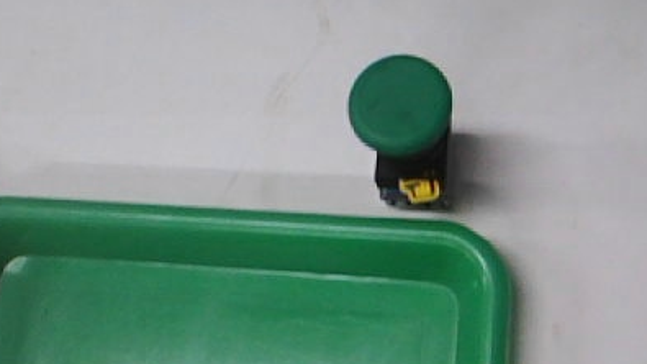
Planning a pinch grasp on the green button: how wide is it (millimeters)? No need to be exact. Use a full sentence.
A gripper closing on the green button needs an opening of about 37 millimeters.

